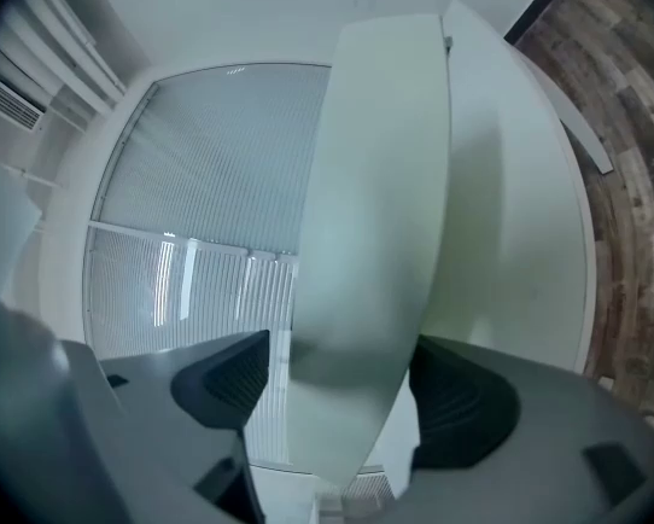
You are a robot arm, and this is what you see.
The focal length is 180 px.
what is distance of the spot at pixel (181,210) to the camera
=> I'd say 28.3 inches.
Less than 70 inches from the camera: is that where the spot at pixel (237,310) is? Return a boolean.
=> True
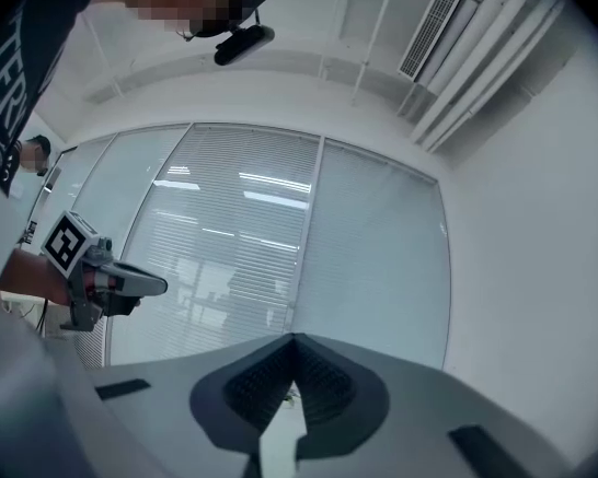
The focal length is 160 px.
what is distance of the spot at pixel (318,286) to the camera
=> I'd say 34.4 inches.
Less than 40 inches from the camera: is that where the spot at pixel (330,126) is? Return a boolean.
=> False
